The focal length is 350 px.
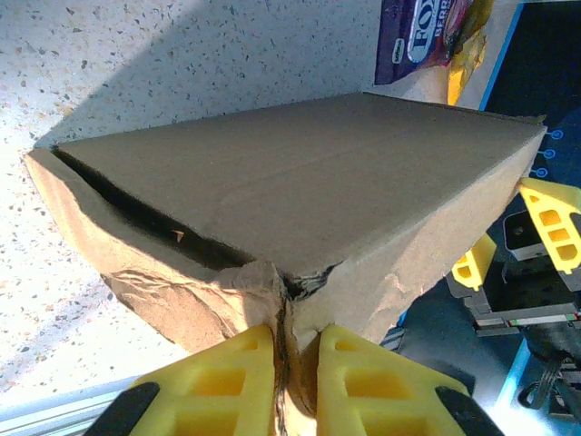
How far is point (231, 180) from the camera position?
0.127m

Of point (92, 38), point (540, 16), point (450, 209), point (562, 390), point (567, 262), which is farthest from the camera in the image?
point (540, 16)

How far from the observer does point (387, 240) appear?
9.7cm

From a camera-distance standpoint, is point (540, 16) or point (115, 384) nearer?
point (115, 384)

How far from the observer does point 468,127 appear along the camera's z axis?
21.3cm

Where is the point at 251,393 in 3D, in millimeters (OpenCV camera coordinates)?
(-7, 30, 60)

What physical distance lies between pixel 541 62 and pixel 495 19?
17.3 cm

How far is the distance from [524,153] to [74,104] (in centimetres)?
23.7

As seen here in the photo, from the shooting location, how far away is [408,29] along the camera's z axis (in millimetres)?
344

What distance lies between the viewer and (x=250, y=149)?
160 millimetres

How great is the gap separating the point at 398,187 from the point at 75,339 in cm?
20.3

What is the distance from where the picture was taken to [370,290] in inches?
3.98

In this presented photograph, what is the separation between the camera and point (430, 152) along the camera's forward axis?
166 mm

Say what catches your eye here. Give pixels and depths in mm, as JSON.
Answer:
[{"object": "paper box", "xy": [300, 182], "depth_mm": 127}]

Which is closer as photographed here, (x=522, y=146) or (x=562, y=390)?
(x=522, y=146)

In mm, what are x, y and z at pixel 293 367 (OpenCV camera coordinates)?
(1, 35, 81)

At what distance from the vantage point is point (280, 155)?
153 mm

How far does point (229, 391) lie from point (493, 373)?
2.439 feet
